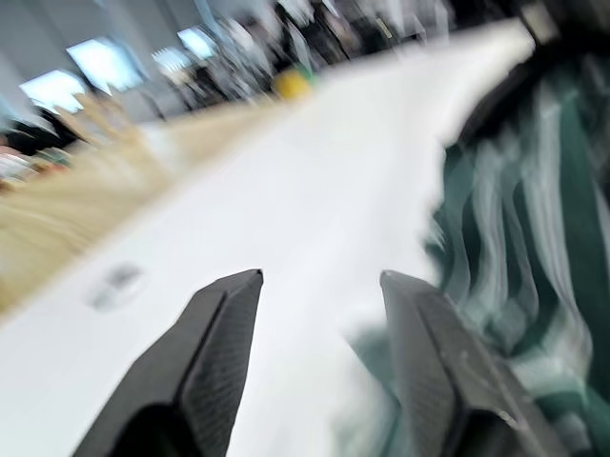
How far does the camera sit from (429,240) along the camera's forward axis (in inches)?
7.86

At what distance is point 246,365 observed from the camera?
0.277ft

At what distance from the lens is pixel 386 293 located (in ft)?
0.310

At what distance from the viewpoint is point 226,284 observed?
8.2cm

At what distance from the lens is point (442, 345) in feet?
0.197

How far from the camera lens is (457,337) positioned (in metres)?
0.062

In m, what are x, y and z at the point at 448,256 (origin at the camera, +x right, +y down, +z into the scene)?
(0.086, 0.006, 0.182)

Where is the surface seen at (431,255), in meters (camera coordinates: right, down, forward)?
(0.078, 0.006, 0.188)

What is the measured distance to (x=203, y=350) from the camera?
6.1 cm

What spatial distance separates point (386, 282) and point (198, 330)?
0.057 m

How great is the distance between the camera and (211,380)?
0.206 feet

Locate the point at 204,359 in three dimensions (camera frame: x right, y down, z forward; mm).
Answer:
(-23, 24, 60)

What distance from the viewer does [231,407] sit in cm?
7.2
